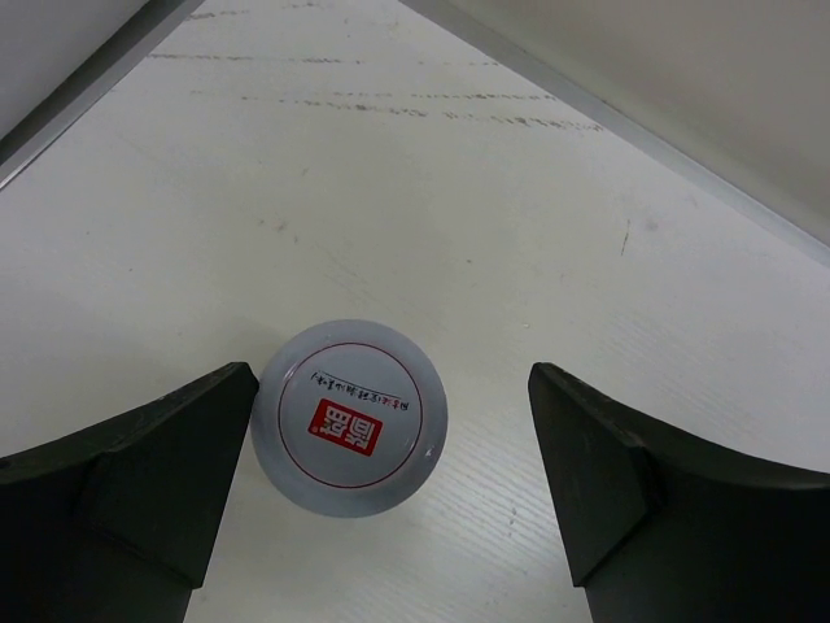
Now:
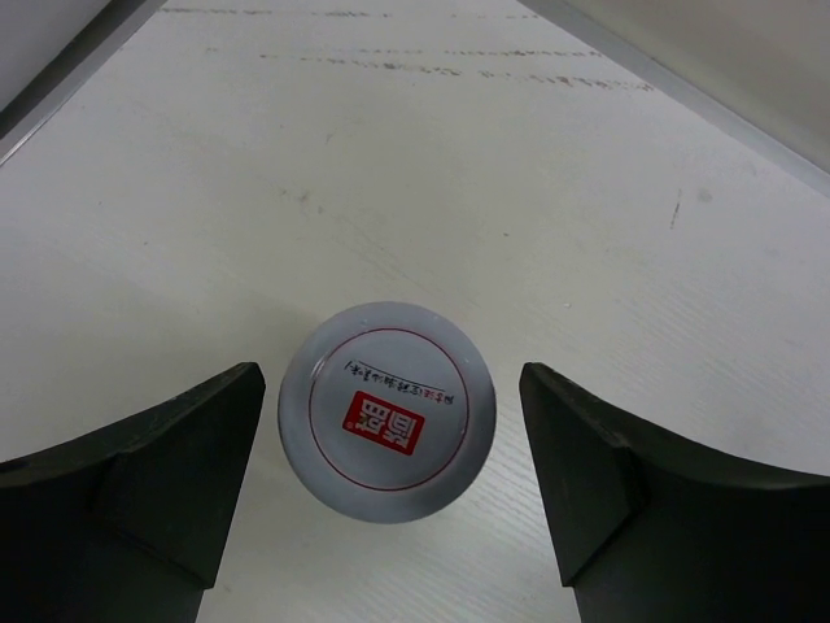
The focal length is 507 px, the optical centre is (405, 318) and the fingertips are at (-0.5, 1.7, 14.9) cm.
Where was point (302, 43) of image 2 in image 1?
[281, 86]
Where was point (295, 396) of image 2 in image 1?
[265, 403]
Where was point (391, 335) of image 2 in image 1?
[353, 349]
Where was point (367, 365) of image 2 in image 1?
[331, 376]
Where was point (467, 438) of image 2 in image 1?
[420, 441]
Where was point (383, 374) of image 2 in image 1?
[345, 383]
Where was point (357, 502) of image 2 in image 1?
[319, 499]
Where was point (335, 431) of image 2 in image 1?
[301, 434]
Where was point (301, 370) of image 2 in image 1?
[271, 380]
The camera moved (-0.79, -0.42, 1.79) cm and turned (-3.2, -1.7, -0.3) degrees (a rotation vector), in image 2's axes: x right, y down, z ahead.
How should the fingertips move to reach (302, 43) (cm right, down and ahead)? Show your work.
Match in image 1: (281, 86)
Lens distortion: small
Without the rotation = (281, 86) rotated by (3.2, 1.7, 0.3) degrees = (295, 52)
Disparity in y = 52 - 43 = 9 px, too small to triangulate
Depth ~ 27.1 cm
Right of the camera ~ -5.5 cm
Down from the camera ~ -14.9 cm
From the fingertips = (right, down, depth) - fingertips = (-5.5, -14.9, 27.1) - (-0.5, 1.7, 14.9) = (-5.0, -16.6, 12.2) cm
Would the fingertips close on that exact spot? no
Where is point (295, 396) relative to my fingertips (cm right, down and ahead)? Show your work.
Match in image 1: (265, 403)
Lens distortion: small
Without the rotation = (265, 403) rotated by (3.2, 1.7, 0.3) degrees = (282, 373)
Disparity in y = 373 - 396 = -23 px
Pixels from centre = 373 - 318 = 55 px
Depth = (focal length * move down - pixels from centre * move ahead) / disparity = (507 * (-0.42) - 55 * 1.79) / (-23) = (-212.94 - 98.45) / (-23) = -311.39 / (-23) = 13.5 cm
Right of the camera = (x - centre x) * depth / focal length = (295 - 405) * 13.5 / 507 = -2.9 cm
Down from the camera = (y - centre y) * depth / focal length = (396 - 318) * 13.5 / 507 = 2.1 cm
From the fingertips = (right, down, depth) - fingertips = (-2.9, 2.1, 13.5) - (-0.5, 1.7, 14.9) = (-2.4, 0.4, -1.4) cm
Would the fingertips close on that exact spot? maybe
